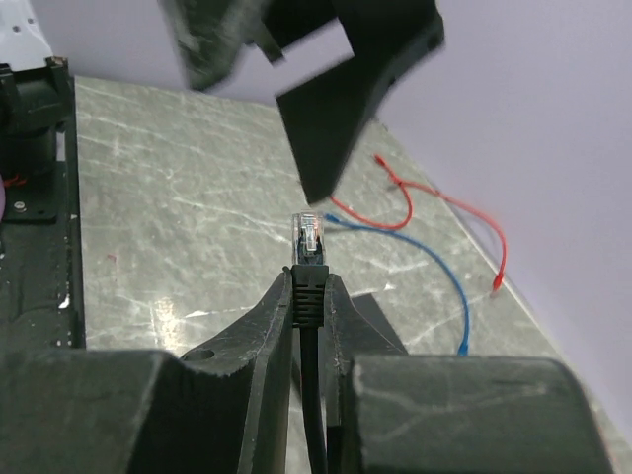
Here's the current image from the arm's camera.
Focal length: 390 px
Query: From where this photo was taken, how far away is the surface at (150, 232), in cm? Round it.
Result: 51
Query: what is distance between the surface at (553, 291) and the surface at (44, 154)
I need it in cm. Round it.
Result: 83
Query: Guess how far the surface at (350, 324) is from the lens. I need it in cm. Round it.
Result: 9
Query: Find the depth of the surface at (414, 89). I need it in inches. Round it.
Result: 38
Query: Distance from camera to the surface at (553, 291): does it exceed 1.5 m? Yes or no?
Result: No.
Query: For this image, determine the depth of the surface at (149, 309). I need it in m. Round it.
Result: 0.44
